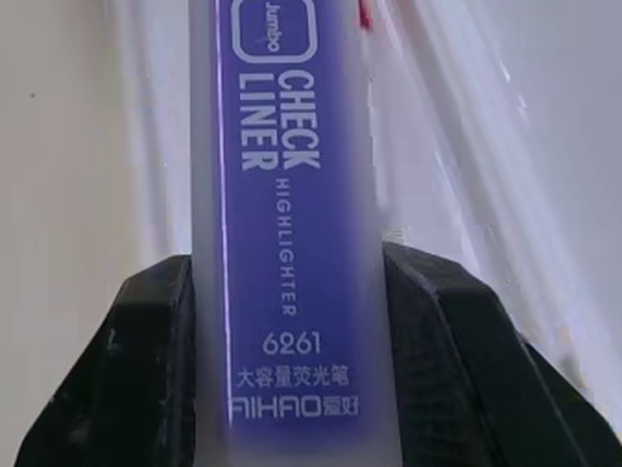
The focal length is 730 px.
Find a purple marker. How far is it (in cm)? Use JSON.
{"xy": [296, 412], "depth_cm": 8.3}
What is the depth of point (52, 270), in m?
0.182
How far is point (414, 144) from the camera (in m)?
0.199
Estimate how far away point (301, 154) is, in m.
0.091
